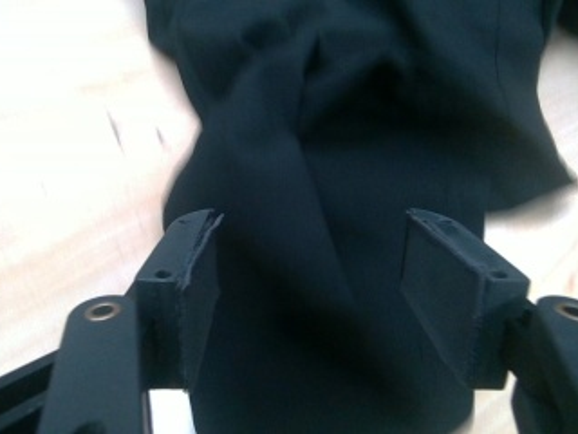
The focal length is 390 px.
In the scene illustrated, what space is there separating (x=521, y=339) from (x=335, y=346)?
0.077 meters

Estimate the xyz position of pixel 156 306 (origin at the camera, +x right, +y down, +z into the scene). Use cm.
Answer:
(-2.4, 1.6, 6.8)

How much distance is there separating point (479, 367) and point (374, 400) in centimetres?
6.1

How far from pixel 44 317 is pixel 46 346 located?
1.2 centimetres

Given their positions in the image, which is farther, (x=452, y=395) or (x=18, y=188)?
(x=18, y=188)

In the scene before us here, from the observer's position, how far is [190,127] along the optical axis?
0.215m

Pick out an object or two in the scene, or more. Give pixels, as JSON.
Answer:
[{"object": "dark cloth", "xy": [392, 109]}]

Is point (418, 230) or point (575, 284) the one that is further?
point (575, 284)

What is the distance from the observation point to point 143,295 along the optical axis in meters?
0.068

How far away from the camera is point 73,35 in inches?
10.37

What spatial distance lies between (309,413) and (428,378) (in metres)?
0.040

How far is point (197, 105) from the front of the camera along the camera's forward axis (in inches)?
8.64

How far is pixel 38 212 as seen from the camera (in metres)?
0.179

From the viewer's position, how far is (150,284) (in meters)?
0.068

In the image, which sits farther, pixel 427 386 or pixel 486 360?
pixel 427 386

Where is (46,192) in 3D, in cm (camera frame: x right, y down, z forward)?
(-12.0, -1.2, 18.6)

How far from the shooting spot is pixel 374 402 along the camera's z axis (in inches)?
4.94

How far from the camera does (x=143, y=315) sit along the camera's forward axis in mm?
69
